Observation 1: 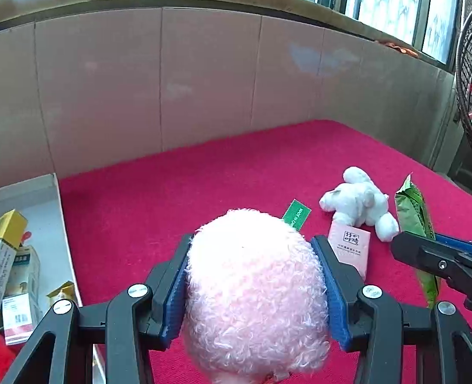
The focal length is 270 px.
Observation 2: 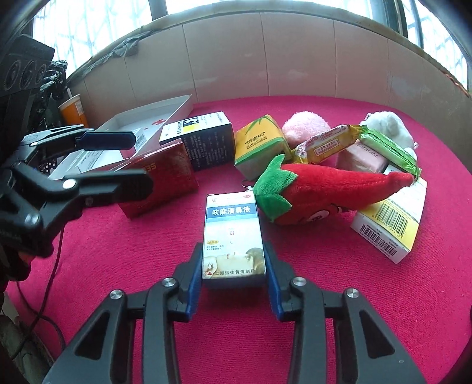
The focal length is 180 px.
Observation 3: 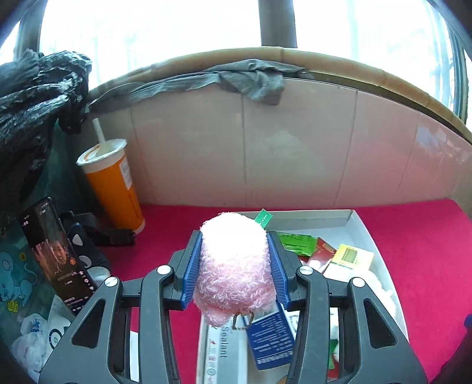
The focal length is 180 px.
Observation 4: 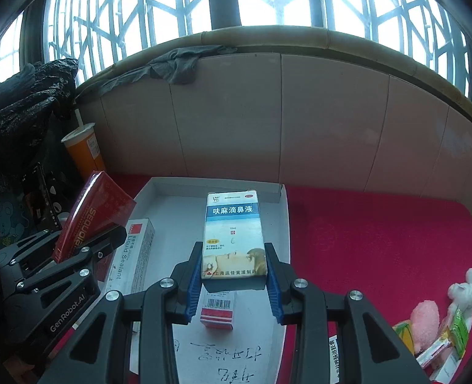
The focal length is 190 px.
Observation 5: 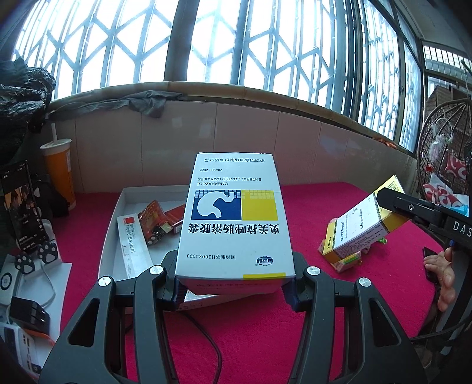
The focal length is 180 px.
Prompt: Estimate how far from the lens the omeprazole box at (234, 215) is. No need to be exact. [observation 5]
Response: 3 inches.

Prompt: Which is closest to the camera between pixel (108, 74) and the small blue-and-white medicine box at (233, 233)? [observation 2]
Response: The small blue-and-white medicine box at (233, 233).

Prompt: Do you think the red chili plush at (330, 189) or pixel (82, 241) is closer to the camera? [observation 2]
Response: The red chili plush at (330, 189).

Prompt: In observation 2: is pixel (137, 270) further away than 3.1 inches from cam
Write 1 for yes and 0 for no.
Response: 1

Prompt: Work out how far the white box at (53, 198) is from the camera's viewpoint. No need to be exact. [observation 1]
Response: 13 inches.

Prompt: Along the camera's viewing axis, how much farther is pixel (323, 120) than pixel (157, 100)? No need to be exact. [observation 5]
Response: 10 inches.

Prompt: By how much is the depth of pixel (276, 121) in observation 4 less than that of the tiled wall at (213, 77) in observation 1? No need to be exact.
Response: 5 inches.

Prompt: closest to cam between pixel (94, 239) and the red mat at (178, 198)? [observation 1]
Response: Pixel (94, 239).

